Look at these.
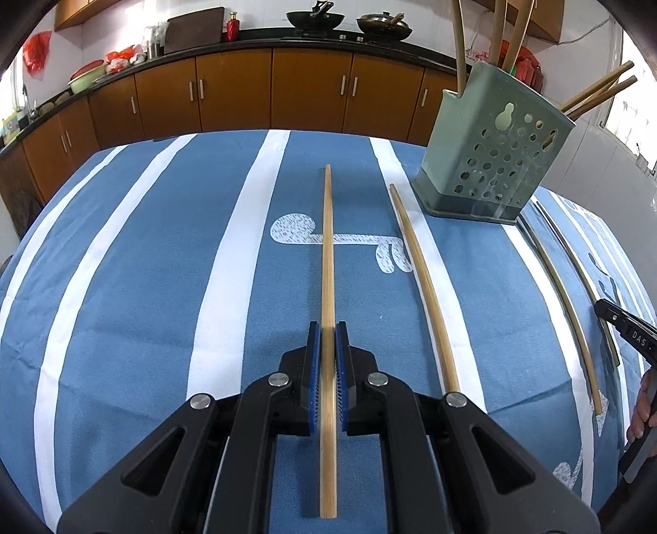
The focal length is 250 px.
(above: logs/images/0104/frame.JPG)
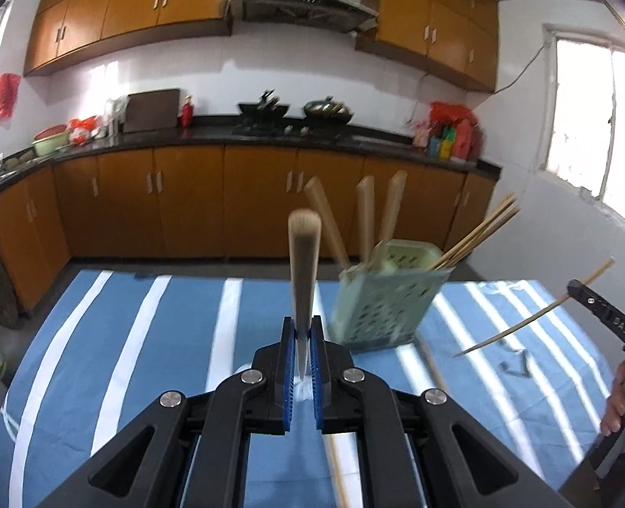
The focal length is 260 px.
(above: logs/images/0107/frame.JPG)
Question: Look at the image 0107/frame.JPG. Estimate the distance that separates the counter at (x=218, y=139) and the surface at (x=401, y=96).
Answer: About 57.8 inches

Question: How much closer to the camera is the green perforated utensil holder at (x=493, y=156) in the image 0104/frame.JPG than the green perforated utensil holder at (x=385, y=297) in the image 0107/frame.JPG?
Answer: 5.3 inches

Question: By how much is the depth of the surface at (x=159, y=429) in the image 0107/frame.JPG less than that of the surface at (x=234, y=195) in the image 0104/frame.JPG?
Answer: 5.9 inches

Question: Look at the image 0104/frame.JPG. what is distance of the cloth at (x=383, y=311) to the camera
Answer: About 5.7 inches

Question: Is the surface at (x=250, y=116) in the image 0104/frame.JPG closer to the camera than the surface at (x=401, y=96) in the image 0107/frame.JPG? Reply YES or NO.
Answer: YES

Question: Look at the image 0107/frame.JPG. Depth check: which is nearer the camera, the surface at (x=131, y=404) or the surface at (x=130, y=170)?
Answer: The surface at (x=131, y=404)

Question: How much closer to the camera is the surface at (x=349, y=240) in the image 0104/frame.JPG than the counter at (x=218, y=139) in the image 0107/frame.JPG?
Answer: 39.0 inches

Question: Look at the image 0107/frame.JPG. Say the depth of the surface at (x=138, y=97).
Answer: About 50.5 inches

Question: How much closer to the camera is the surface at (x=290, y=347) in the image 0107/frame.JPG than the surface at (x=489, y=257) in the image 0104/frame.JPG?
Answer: 3.6 inches

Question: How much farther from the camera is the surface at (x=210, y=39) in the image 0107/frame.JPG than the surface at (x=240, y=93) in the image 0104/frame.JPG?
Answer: 10.9 inches

